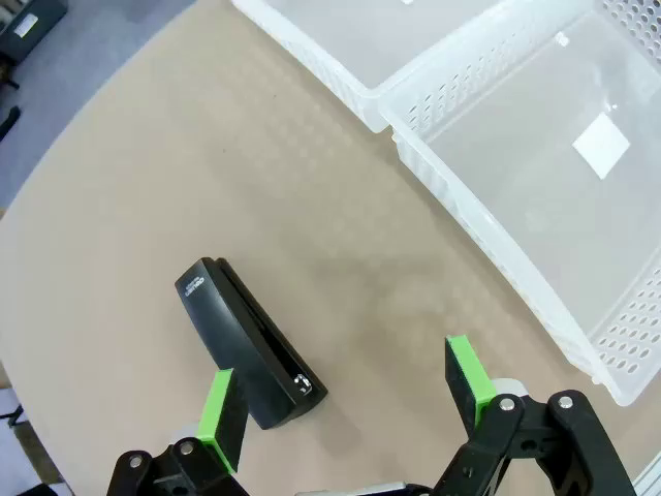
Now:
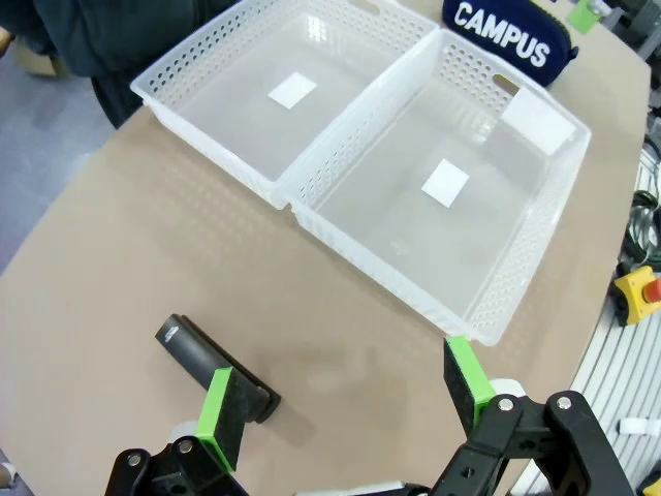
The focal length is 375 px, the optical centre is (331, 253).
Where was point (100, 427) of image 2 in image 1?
[106, 372]
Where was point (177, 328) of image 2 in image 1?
[203, 279]
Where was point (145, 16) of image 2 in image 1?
out of view
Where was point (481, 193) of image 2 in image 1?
[641, 172]
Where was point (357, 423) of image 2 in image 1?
[418, 444]
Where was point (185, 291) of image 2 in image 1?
[229, 225]
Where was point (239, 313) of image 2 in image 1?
[295, 268]
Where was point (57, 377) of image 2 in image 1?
[68, 305]
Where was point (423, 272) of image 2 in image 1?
[556, 262]
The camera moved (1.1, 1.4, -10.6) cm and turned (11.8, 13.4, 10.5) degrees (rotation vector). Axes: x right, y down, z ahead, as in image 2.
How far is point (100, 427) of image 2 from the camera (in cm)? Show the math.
Match in image 1: (106, 372)
Lens distortion: too large to triangulate
Depth by eye ≈ 29.5 cm
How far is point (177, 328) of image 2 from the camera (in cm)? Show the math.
Match in image 1: (203, 279)
Lens distortion: too large to triangulate
Depth by eye ≈ 29.6 cm
